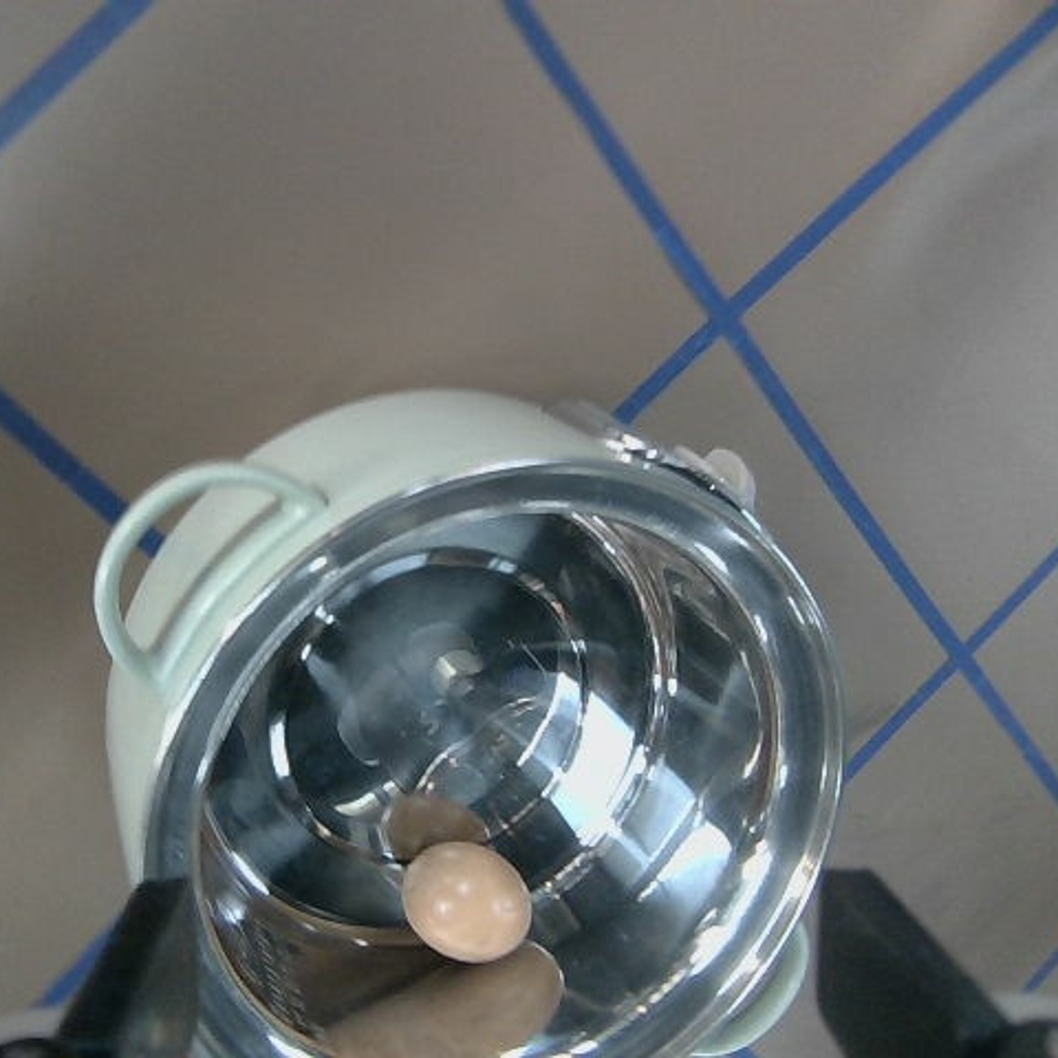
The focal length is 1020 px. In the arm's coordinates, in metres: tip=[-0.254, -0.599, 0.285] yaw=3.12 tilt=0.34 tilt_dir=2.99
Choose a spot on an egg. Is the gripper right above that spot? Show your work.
Egg: at (463, 898)
Where the gripper would land: (226, 576)
Error right in the image ≈ 0.067 m
Error up in the image ≈ -0.107 m
Image right, in the arm's axes = (cos(yaw), sin(yaw)) = (cos(3.12), sin(3.12)) = (-1.000, 0.022)
Image up, in the arm's axes = (-sin(yaw), cos(yaw)) = (-0.022, -1.000)
Move = error right · image right + error up · image up = 0.067 · (-1.000, 0.022) + (-0.107) · (-0.022, -1.000) = (-0.065, 0.108) m
New position = tip + move = (-0.254, -0.599) + (-0.065, 0.108) = (-0.319, -0.491) m
Distance to move = √((-0.065)² + 0.108²) = 0.126 m
Lined up (within 0.02 m)? 0.126 ≥ 0.02, so no
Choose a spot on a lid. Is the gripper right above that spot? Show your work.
Lid: at (552, 662)
Where the gripper would land: (226, 576)
Error right in the image ≈ 0.127 m
Error up in the image ≈ -0.037 m
Image right, in the arm's axes = (cos(yaw), sin(yaw)) = (cos(3.12), sin(3.12)) = (-1.000, 0.022)
Image up, in the arm's axes = (-sin(yaw), cos(yaw)) = (-0.022, -1.000)
Move = error right · image right + error up · image up = 0.127 · (-1.000, 0.022) + (-0.037) · (-0.022, -1.000) = (-0.126, 0.040) m
New position = tip + move = (-0.254, -0.599) + (-0.126, 0.040) = (-0.380, -0.559) m
Distance to move = √((-0.126)² + 0.040²) = 0.132 m
Lined up (within 0.02 m)? 0.132 ≥ 0.02, so no
